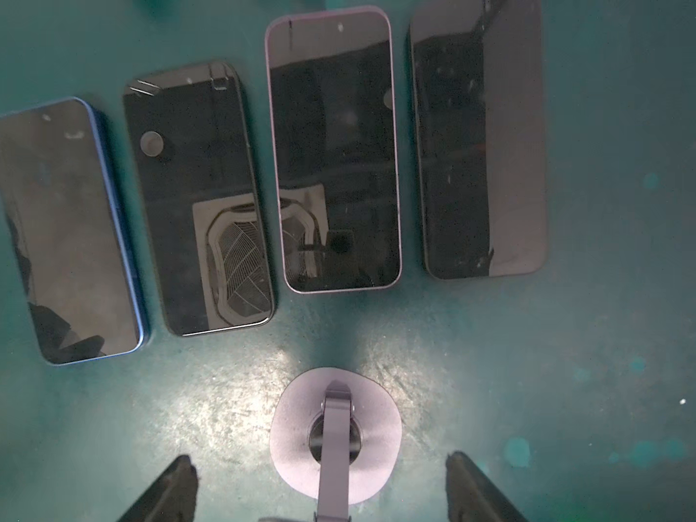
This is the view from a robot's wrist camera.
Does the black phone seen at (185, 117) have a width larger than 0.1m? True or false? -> false
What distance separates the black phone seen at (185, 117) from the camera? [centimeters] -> Looks like 20.0cm.
